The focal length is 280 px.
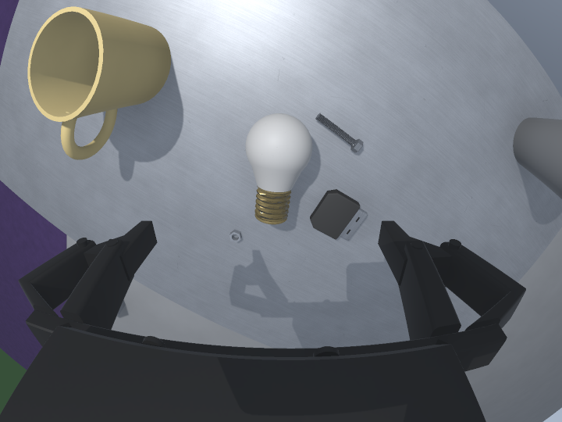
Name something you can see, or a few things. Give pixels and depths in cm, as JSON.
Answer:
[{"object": "bulb", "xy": [277, 162], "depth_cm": 17.3}, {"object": "cup", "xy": [541, 150], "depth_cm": 15.1}, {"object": "plug", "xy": [337, 215], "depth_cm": 22.5}, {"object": "nut", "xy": [233, 237], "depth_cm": 25.0}, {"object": "bolt", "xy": [340, 133], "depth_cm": 20.0}, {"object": "mug", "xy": [76, 65], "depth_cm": 15.2}]

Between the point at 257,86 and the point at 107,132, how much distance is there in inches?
4.90

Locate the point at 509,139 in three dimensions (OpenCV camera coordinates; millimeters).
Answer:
(211, -66, 193)

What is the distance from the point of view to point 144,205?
0.244 m

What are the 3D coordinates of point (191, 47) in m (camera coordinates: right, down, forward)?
(-0.069, -0.126, 0.183)

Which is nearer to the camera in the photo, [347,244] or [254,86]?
[254,86]

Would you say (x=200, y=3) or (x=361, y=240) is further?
(x=361, y=240)

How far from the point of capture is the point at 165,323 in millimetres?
316

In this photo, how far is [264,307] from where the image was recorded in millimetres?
288

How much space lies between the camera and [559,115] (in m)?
0.173

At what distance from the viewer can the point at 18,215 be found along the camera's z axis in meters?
1.182

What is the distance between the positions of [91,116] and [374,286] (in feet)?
1.057

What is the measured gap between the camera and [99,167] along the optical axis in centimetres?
23.0

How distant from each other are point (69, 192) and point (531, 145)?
1.478 ft

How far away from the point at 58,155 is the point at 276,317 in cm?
29.7

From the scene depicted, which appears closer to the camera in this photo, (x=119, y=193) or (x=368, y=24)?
(x=368, y=24)

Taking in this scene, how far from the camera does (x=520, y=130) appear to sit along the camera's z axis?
7.14 inches

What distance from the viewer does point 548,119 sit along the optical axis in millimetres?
152
